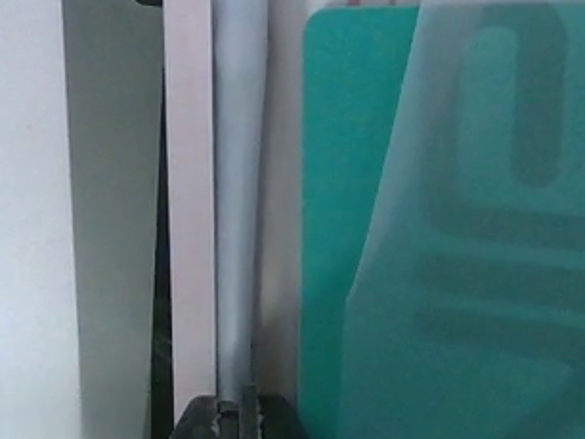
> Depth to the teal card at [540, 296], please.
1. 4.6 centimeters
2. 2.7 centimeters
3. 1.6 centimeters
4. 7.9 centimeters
4
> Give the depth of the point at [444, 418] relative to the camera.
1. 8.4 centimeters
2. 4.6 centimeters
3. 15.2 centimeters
1
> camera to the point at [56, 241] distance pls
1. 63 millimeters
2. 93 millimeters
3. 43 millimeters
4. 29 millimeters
2
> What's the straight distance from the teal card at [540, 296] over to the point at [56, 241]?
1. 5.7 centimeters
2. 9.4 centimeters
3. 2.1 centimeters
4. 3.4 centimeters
1
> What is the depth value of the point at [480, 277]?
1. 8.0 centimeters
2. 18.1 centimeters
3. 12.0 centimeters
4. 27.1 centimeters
1
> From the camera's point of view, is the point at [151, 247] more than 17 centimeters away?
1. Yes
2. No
2
